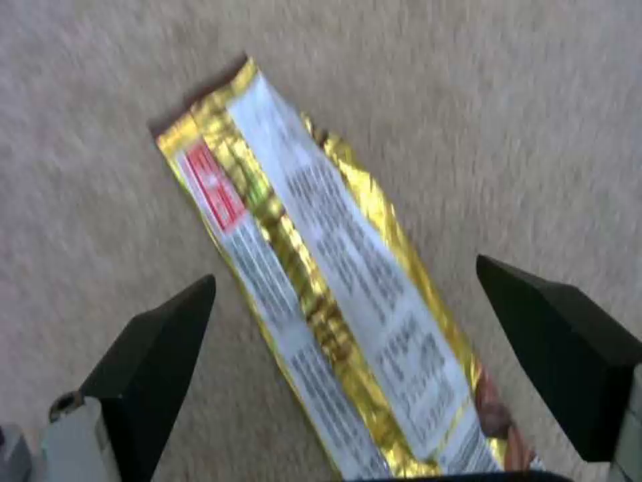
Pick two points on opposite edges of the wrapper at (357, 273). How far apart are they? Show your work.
True size: about 7.5 cm
Endpoints: (260, 328), (411, 244)
Apparent size = sqrt((411 - 260)^2 + (328 - 244)^2) = 173 px
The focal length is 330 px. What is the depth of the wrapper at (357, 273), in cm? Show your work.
Depth = focal length * true size / apparent size = 330 * 7.5 / 173 = 14.3 cm
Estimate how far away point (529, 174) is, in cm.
17.5
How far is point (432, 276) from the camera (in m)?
0.157
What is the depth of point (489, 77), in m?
0.181
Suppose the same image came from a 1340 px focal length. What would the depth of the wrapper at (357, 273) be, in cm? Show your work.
Depth = focal length * true size / apparent size = 1340 * 7.5 / 173 = 58.1 cm
